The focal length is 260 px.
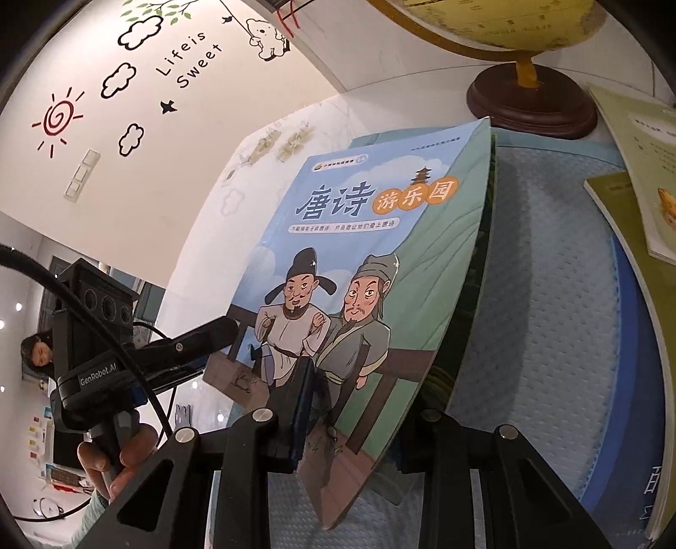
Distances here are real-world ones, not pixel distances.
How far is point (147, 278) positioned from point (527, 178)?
4.833 feet

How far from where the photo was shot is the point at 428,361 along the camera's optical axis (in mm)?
85

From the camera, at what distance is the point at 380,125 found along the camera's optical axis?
261mm

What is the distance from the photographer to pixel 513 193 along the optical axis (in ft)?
0.440

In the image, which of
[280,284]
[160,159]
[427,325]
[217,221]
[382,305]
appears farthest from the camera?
[160,159]

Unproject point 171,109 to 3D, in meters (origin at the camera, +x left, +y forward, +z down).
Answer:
(0.865, 0.959, -0.891)

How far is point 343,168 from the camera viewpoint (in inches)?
7.62

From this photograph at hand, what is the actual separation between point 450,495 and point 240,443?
0.062 meters

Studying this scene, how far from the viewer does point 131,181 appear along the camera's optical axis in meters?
0.919

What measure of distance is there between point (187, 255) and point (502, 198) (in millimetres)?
531

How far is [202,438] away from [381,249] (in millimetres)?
115

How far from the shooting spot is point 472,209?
0.104m

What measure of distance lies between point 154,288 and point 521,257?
1.606m

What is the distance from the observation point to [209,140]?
116.5cm

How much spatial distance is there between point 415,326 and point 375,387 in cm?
2.8

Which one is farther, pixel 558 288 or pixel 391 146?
pixel 391 146

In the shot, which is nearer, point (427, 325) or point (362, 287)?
point (427, 325)

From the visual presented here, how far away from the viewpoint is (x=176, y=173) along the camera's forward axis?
1.083 metres

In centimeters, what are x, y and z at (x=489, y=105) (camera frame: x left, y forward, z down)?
(-13.2, 16.8, -15.4)

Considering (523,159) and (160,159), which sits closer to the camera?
(523,159)

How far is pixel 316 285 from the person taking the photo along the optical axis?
0.151 meters

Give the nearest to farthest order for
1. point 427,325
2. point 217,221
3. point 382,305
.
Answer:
point 427,325
point 382,305
point 217,221

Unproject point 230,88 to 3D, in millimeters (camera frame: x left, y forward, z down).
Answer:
(626, 1164, -1111)
